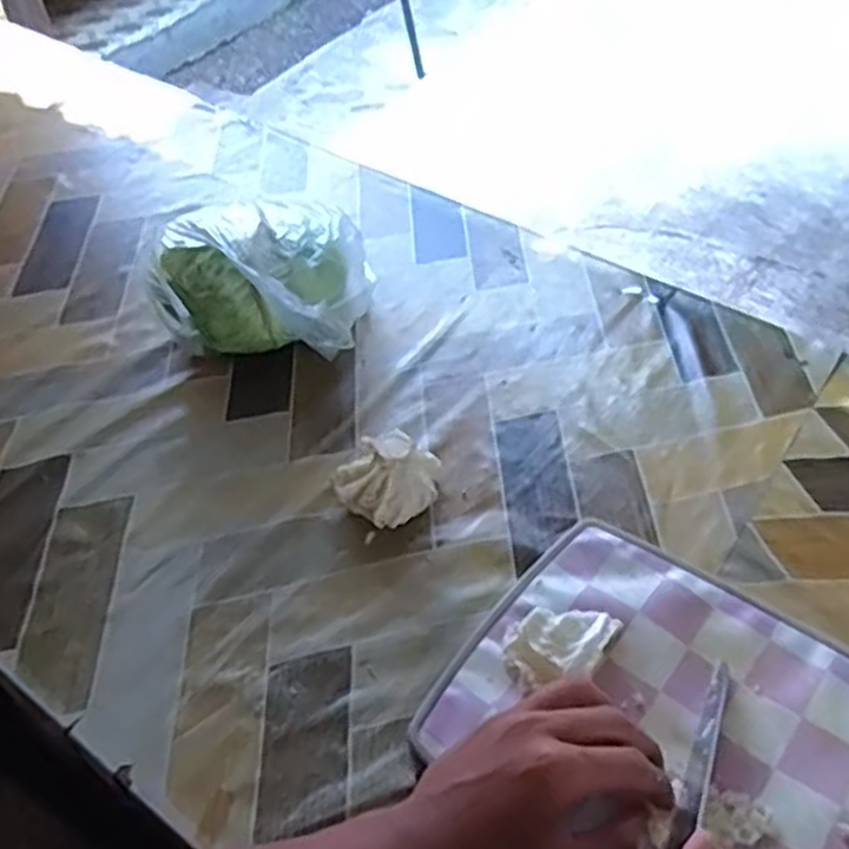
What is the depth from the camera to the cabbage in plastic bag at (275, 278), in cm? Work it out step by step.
Edge pixels: (149, 278), (374, 278)
True span across the view ≈ 18.3 cm
Apparent span = 374 − 149 = 225 px
Focal length ≈ 850 px
Depth = focal length × true span / apparent span = 850 × 18.3 / 225 = 69.1 cm
